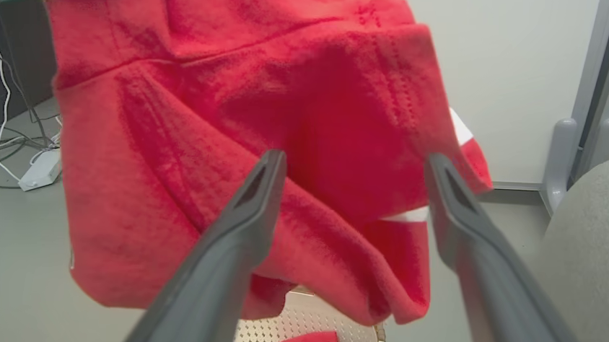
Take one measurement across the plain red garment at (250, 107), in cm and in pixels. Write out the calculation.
Physical size: about 13.2 cm
Endpoints: (56, 97), (452, 119)
Size in the image = sqrt((452 - 56)^2 + (119 - 97)^2) = 397 px
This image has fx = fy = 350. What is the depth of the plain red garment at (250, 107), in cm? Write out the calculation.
Depth = focal length * physical size / size in the image = 350 * 13.2 / 397 = 11.6 cm
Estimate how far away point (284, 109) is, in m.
0.121
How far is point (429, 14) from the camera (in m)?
0.619
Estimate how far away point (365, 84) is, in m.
0.110
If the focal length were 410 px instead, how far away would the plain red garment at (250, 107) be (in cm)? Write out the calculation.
Depth = focal length * physical size / size in the image = 410 * 13.2 / 397 = 13.6 cm
